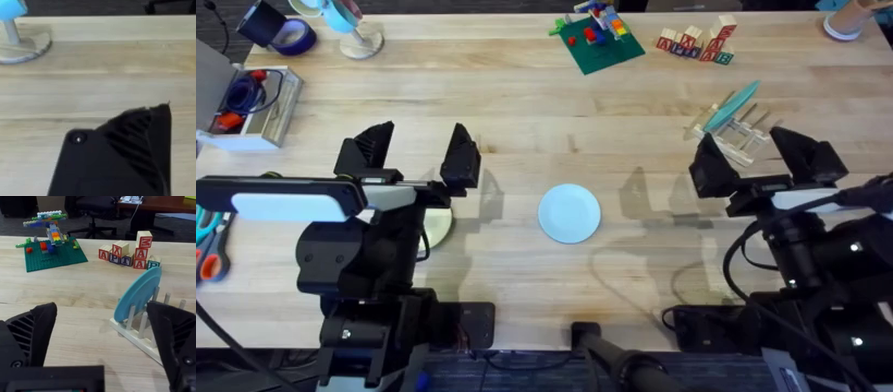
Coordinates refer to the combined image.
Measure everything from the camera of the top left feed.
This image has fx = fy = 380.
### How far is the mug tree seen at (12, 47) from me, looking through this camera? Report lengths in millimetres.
593 millimetres

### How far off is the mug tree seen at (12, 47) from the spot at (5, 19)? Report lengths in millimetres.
72 millimetres

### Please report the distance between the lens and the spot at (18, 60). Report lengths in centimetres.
56.9 centimetres

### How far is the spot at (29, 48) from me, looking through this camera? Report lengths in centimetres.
58.5 centimetres

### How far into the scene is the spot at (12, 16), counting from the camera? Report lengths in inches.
20.7 inches

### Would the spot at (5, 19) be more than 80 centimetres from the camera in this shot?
no

